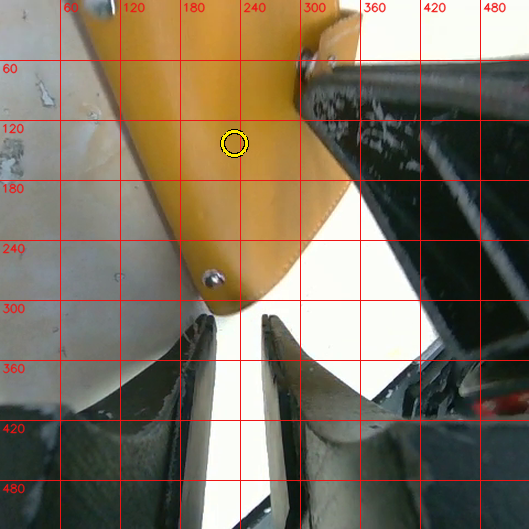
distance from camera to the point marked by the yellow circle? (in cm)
about 12 cm
